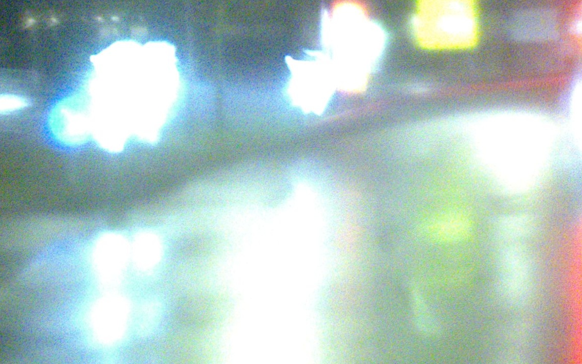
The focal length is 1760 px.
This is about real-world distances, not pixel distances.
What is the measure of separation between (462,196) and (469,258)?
8.84ft

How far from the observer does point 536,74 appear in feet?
249

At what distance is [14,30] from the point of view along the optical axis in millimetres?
24673

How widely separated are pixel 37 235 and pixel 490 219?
174 ft

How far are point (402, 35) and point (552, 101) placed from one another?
7.11 meters

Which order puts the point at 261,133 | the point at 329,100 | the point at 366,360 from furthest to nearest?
the point at 329,100
the point at 261,133
the point at 366,360

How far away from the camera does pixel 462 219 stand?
7684 centimetres

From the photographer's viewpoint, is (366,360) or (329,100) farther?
(329,100)

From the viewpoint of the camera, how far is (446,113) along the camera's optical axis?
252 feet

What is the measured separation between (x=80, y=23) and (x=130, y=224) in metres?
2.90

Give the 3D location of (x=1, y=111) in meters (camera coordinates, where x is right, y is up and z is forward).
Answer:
(-4.09, 0.98, 24.91)

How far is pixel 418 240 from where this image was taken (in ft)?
253

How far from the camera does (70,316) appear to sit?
24903 mm

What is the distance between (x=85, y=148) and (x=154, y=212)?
4.38 ft

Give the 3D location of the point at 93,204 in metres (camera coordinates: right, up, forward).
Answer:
(-2.80, -0.32, 24.90)

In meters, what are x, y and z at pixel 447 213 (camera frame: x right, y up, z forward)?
(6.84, -1.37, 77.09)

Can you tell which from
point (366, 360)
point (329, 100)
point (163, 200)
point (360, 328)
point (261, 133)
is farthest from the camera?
point (329, 100)

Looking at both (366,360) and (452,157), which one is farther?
(452,157)

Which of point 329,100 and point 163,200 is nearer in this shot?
point 163,200

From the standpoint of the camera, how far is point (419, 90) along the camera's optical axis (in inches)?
3018

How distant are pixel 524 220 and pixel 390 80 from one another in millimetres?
8347

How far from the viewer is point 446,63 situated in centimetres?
7675

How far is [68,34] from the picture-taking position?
24.8 metres
